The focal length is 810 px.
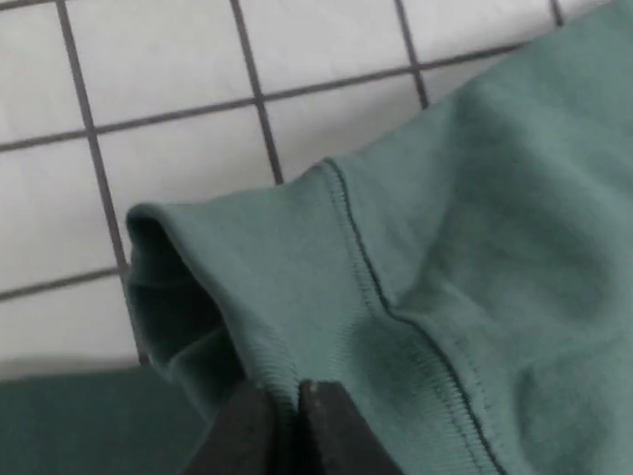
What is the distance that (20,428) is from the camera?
19.5 cm

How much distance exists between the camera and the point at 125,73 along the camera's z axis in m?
0.218

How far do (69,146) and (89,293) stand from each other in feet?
0.129

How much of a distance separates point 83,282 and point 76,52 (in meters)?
0.062

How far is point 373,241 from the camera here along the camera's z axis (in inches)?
8.27

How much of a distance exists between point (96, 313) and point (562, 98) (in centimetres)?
14.2

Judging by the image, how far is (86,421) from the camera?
0.198m

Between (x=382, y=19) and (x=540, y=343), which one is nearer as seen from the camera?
(x=540, y=343)

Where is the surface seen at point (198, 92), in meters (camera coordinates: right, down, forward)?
(-0.032, -0.040, 0.221)

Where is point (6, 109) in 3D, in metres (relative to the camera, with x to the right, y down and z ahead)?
(-0.081, -0.034, 0.209)

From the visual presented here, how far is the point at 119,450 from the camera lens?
0.198 m

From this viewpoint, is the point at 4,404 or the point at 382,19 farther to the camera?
the point at 382,19

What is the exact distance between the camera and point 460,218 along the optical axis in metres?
0.221

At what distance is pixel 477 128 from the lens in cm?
22.7

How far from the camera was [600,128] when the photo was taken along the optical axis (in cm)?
23.6

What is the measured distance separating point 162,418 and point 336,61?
0.109 metres

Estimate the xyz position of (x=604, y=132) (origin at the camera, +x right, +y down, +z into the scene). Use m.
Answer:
(0.081, -0.030, 0.236)

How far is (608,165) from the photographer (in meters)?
0.228

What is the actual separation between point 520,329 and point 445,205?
3.9 cm
